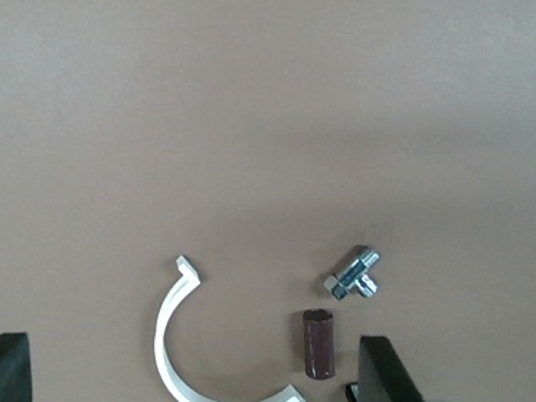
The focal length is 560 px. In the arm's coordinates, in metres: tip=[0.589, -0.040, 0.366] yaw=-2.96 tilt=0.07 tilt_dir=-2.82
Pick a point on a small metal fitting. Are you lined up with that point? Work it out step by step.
Small metal fitting: at (355, 274)
Going straight down, the gripper lands at: (190, 191)
Gap right in the picture ~ 0.155 m
Gap up in the picture ~ -0.084 m
Picture right, in the arm's axes = (cos(yaw), sin(yaw)) = (cos(-2.96), sin(-2.96)) = (-0.984, -0.181)
Picture up, in the arm's axes = (-sin(yaw), cos(yaw)) = (0.181, -0.984)
Move = gap right * picture right + gap up * picture up = 0.155 * (-0.984, -0.181) + (-0.084) * (0.181, -0.984) = (-0.168, 0.055) m
Target = tip + move = (0.589, -0.040) + (-0.168, 0.055) = (0.421, 0.015) m
Length of the move = sqrt((-0.168)**2 + 0.055**2) = 0.177 m
Lined up (within 0.02 m)? 0.177 >= 0.02, so no
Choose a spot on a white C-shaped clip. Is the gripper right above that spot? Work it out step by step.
White C-shaped clip: at (185, 392)
Going straight down, the gripper lands at: (190, 191)
Gap right in the picture ~ -0.012 m
Gap up in the picture ~ -0.197 m
Picture right, in the arm's axes = (cos(yaw), sin(yaw)) = (cos(-2.96), sin(-2.96)) = (-0.984, -0.181)
Picture up, in the arm's axes = (-sin(yaw), cos(yaw)) = (0.181, -0.984)
Move = gap right * picture right + gap up * picture up = -0.012 * (-0.984, -0.181) + (-0.197) * (0.181, -0.984) = (-0.024, 0.196) m
Target = tip + move = (0.589, -0.040) + (-0.024, 0.196) = (0.565, 0.156) m
Length of the move = sqrt((-0.024)**2 + 0.196**2) = 0.197 m
Lined up (within 0.02 m)? 0.197 >= 0.02, so no
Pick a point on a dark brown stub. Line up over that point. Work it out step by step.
Dark brown stub: at (319, 342)
Going straight down, the gripper lands at: (190, 191)
Gap right in the picture ~ 0.118 m
Gap up in the picture ~ -0.149 m
Picture right, in the arm's axes = (cos(yaw), sin(yaw)) = (cos(-2.96), sin(-2.96)) = (-0.984, -0.181)
Picture up, in the arm's axes = (-sin(yaw), cos(yaw)) = (0.181, -0.984)
Move = gap right * picture right + gap up * picture up = 0.118 * (-0.984, -0.181) + (-0.149) * (0.181, -0.984) = (-0.143, 0.125) m
Target = tip + move = (0.589, -0.040) + (-0.143, 0.125) = (0.446, 0.085) m
Length of the move = sqrt((-0.143)**2 + 0.125**2) = 0.190 m
Already lined up (within 0.02 m)? 0.190 >= 0.02, so no
